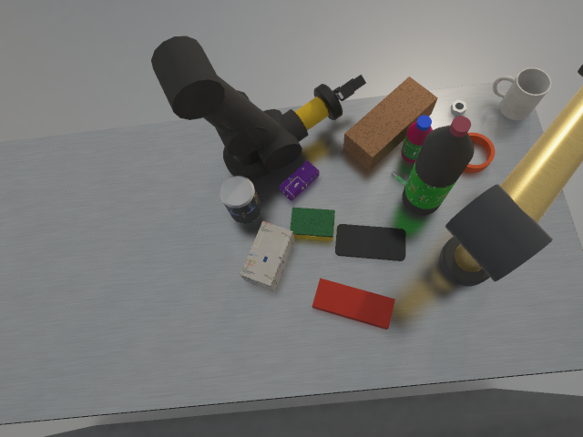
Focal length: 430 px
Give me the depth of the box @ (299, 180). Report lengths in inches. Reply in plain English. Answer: Maybe 39 in.
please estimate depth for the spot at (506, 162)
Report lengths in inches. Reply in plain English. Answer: It's 40 in away.
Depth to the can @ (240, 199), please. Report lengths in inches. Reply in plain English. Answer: Roughly 36 in from the viewpoint.
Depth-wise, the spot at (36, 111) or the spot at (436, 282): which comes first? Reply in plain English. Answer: The spot at (436, 282).
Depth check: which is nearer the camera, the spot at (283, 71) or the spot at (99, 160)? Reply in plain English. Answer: The spot at (99, 160), I think.
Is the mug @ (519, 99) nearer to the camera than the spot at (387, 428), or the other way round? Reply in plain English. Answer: The spot at (387, 428) is nearer.
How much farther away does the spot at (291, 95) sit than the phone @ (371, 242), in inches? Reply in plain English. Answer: The spot at (291, 95) is 42 in farther back.
